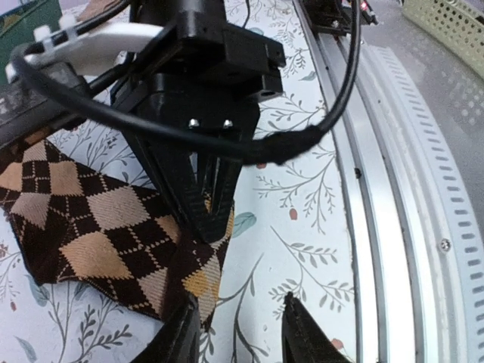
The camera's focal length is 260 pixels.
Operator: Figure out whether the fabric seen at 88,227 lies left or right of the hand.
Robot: left
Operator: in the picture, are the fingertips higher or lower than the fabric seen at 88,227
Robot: lower
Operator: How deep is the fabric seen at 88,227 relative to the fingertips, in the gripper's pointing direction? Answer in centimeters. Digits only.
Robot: 5.7
